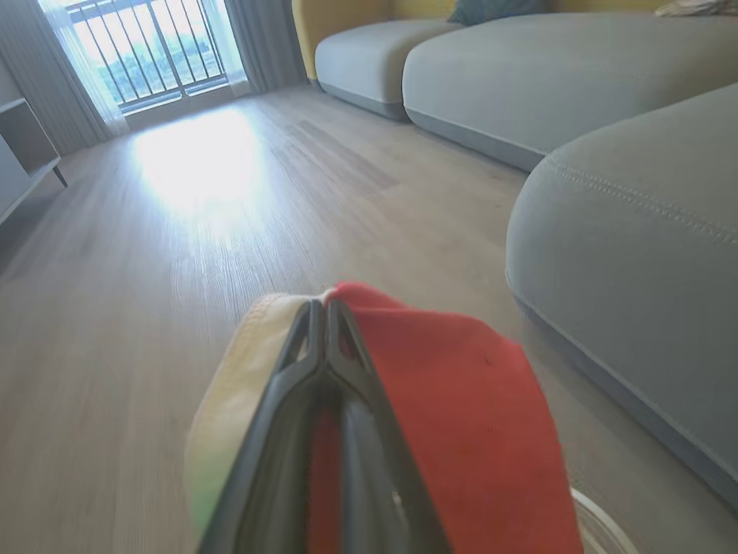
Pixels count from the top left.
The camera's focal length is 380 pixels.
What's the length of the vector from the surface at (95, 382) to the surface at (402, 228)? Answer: 84cm
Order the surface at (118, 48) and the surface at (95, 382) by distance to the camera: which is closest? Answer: the surface at (95, 382)
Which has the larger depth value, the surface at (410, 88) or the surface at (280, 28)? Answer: the surface at (280, 28)
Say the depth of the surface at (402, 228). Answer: 108cm
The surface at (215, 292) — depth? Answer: 97cm
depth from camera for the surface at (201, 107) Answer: 298cm
